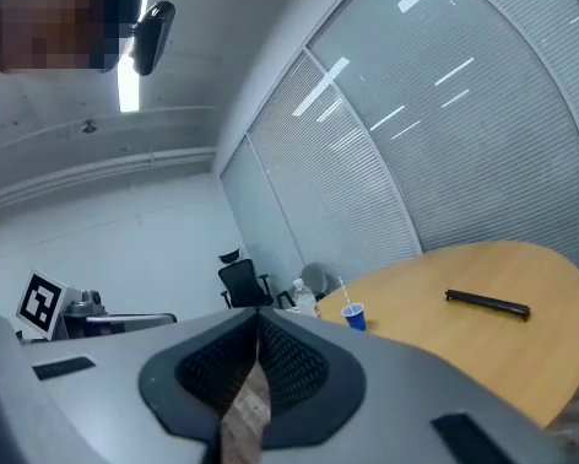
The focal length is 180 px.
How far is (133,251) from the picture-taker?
2.06 m

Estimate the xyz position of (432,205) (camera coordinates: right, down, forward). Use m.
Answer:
(0.823, -0.137, 0.950)

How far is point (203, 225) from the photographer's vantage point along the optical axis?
2.63 meters

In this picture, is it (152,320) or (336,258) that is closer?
(152,320)

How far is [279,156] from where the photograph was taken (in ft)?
5.61

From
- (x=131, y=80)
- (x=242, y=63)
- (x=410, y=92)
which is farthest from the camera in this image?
(x=242, y=63)

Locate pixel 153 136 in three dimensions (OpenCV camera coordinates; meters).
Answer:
(-2.072, -1.476, 2.204)

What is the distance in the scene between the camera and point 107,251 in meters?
1.86

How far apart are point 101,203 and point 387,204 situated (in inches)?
135.98

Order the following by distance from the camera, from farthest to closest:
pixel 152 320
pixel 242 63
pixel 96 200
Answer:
pixel 96 200
pixel 242 63
pixel 152 320

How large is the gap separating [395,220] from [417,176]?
0.31 metres

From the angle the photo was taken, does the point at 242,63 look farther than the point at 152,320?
Yes

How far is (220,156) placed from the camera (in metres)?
2.58

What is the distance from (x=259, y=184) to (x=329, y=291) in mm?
1369

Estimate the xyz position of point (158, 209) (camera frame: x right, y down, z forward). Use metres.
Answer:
(-1.924, -0.320, 2.331)

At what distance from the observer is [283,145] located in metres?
1.61

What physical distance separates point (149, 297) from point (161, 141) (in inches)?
93.47

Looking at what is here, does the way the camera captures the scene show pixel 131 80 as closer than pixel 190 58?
Yes

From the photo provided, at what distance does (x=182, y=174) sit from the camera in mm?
2595

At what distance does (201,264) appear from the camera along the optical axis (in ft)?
8.27

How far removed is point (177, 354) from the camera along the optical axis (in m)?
0.06

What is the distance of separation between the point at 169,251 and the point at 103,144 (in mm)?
1953

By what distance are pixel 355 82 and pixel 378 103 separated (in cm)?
22.0
